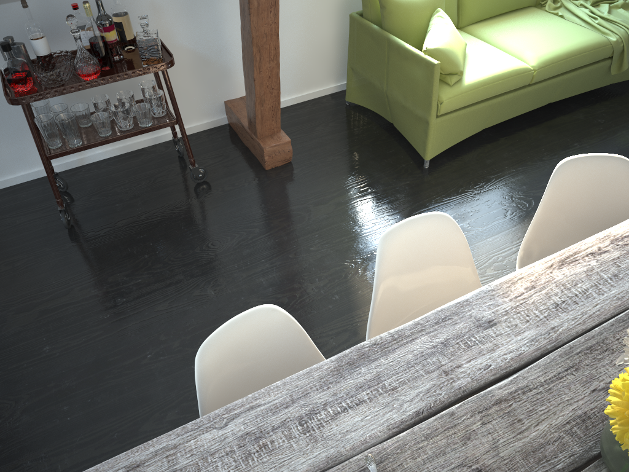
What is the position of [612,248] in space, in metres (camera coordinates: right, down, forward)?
(0.80, 0.03, 1.46)

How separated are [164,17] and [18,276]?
1559mm

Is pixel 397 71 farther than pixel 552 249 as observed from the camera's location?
Yes

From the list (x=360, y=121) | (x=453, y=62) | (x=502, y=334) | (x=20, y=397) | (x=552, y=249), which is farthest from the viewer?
(x=360, y=121)

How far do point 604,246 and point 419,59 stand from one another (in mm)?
1656

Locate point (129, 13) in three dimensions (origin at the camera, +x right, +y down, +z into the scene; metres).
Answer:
(-0.98, -1.18, 2.89)

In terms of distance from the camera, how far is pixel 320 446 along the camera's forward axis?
1087mm

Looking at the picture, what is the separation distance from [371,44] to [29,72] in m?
1.81

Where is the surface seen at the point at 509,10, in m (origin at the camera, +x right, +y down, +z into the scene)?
(1.28, -1.48, 3.57)

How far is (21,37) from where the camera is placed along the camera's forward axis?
8.93ft

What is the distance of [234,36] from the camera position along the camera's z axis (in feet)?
10.6

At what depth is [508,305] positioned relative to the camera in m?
1.33

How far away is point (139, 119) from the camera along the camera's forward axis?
2.74 metres

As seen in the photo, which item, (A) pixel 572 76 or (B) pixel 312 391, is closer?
(B) pixel 312 391

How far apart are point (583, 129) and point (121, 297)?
2821mm

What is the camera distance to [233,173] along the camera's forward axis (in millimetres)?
3139

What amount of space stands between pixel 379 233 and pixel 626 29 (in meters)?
2.11

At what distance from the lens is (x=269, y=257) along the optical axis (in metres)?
2.61

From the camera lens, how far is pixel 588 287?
4.48 feet

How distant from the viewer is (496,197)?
2.88 meters

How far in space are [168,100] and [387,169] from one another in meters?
1.38

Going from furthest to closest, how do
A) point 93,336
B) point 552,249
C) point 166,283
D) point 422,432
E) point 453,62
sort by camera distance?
1. point 453,62
2. point 166,283
3. point 93,336
4. point 552,249
5. point 422,432

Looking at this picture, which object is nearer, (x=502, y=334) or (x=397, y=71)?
(x=502, y=334)
